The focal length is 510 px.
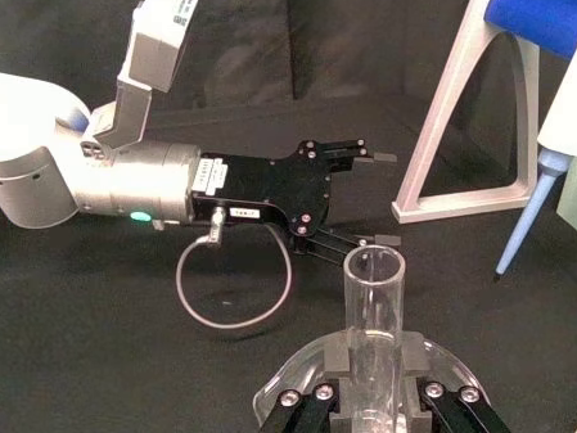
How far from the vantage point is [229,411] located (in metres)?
0.35

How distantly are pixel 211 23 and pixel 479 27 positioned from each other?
0.41m

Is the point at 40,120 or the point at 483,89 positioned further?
the point at 483,89

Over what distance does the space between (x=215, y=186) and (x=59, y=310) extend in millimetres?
179

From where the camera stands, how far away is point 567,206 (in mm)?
910

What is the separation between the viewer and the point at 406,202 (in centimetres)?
50.7

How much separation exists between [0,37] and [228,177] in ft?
1.63

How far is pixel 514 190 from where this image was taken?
54.0cm

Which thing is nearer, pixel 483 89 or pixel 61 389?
pixel 61 389

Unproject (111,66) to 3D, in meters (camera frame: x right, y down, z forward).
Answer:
(-0.247, -0.211, 0.720)

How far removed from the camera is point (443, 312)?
0.42 m

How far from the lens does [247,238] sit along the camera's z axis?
1.631 feet

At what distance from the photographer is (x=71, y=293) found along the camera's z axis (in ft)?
1.47

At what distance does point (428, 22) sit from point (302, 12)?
19.9 centimetres

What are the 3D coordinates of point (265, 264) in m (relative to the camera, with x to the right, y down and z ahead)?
(-0.020, 0.043, 0.466)

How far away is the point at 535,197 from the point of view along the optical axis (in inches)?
12.51

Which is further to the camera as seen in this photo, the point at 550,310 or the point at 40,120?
the point at 550,310
